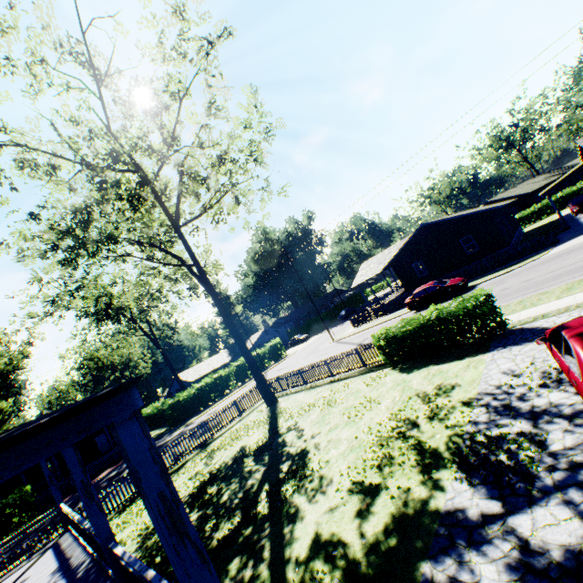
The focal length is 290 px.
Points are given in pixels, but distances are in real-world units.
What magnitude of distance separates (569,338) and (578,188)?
5203 cm

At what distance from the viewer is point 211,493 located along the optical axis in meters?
11.0

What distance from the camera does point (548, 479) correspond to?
15.6 feet

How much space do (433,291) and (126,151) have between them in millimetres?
22708

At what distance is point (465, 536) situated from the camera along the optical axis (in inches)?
179

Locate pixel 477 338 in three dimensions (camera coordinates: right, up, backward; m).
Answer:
(7.40, -1.86, -11.58)

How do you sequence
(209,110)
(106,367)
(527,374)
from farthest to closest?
1. (106,367)
2. (209,110)
3. (527,374)

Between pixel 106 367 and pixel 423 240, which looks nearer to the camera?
pixel 423 240

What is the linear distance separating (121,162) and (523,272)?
2489 centimetres

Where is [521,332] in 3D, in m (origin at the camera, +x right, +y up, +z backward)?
(8.31, -1.46, -10.53)

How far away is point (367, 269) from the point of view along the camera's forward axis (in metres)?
36.9

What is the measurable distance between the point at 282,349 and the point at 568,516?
146 feet

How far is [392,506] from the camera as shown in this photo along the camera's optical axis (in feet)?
19.4

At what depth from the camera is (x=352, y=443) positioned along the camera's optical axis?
919 cm

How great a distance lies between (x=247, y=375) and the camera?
133 feet

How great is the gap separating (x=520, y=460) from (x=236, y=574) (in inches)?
247

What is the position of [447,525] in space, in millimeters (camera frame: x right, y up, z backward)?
(2629, -3933, -4906)

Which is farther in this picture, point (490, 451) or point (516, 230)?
point (516, 230)

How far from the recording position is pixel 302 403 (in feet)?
53.3

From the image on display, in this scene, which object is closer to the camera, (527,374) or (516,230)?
(527,374)

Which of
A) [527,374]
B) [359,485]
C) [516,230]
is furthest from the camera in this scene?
[516,230]

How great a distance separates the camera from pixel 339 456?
8.80m

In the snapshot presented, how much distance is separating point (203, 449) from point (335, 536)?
14.1 meters
